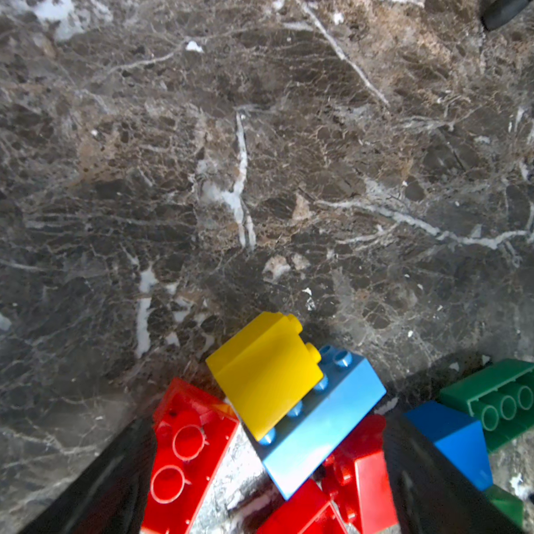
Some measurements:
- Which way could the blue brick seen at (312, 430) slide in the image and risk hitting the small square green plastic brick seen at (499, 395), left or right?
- right
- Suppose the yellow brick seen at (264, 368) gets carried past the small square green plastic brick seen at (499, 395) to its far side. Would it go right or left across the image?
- right
